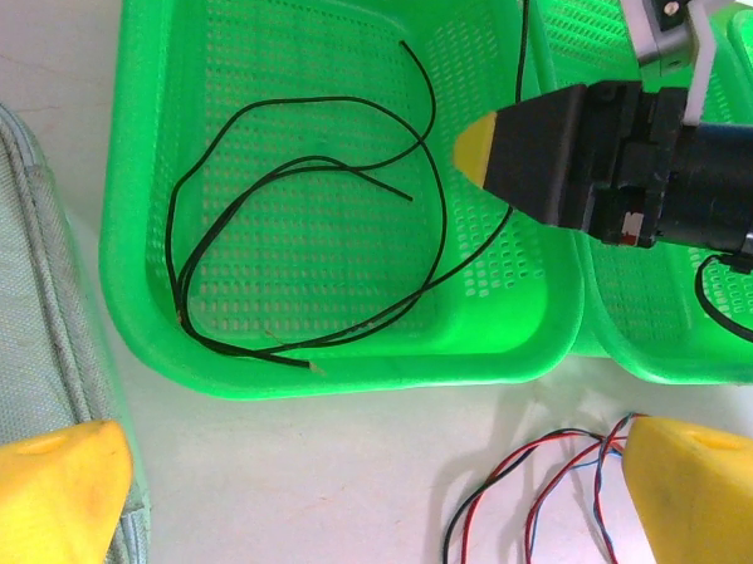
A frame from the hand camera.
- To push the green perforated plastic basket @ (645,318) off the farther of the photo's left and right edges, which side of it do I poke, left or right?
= right
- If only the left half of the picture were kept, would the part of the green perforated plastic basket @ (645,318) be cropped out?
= yes
